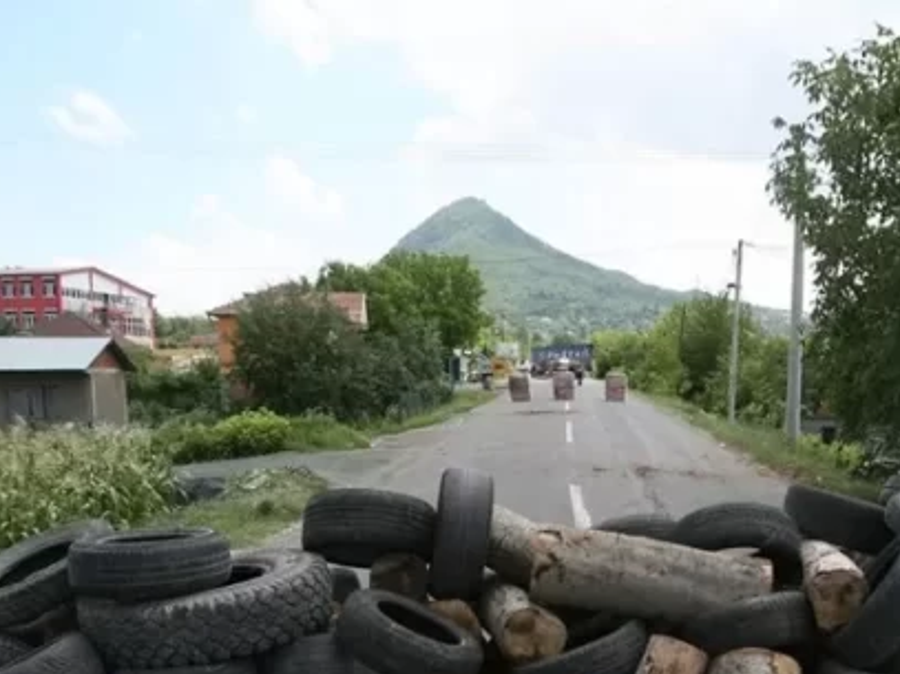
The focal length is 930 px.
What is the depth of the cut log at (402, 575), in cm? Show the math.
Edge pixels: (369, 568), (428, 585)
Physical size ≈ 30.0 cm
Apparent size = √((428 − 369)² + (585 − 568)²) = 61 px
Distance from the camera = focal length × physical size ÷ apparent size = 930 × 30.0 ÷ 61 = 457.4 cm
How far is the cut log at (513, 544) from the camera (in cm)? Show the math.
Edge pixels: (516, 512), (507, 578)
Physical size ≈ 32.5 cm
Apparent size = √((516 − 507)² + (578 − 512)²) = 67 px
Distance from the camera = focal length × physical size ÷ apparent size = 930 × 32.5 ÷ 67 = 451.1 cm
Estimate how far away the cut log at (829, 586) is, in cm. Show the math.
Edge pixels: (807, 540), (839, 629)
Physical size ≈ 39.4 cm
Apparent size = √((839 − 807)² + (629 − 540)²) = 95 px
Distance from the camera = focal length × physical size ÷ apparent size = 930 × 39.4 ÷ 95 = 385.7 cm
